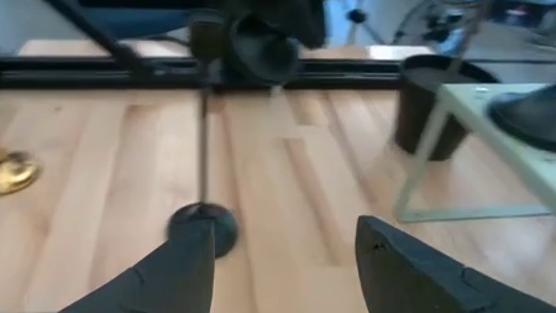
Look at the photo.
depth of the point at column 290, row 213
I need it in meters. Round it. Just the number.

0.42

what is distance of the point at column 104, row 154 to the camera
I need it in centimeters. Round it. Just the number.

46

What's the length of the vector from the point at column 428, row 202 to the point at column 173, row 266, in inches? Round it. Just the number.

17

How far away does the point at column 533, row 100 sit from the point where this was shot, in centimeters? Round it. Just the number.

29

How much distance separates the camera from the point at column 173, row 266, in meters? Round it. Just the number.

0.07

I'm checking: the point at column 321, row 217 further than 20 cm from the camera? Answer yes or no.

Yes

